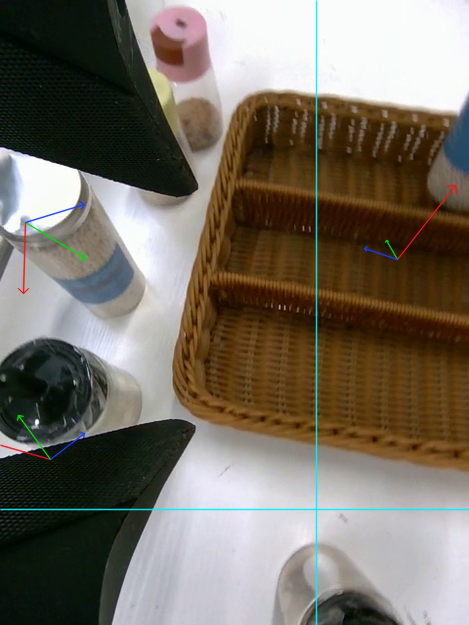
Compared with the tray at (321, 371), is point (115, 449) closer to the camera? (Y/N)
Y.

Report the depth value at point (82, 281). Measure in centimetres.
26.6

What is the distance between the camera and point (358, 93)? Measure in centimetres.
41.6

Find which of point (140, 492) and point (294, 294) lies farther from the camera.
point (294, 294)

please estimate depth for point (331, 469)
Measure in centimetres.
30.5

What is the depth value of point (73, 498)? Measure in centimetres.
8.1

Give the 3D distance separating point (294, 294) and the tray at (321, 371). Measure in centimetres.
7.5

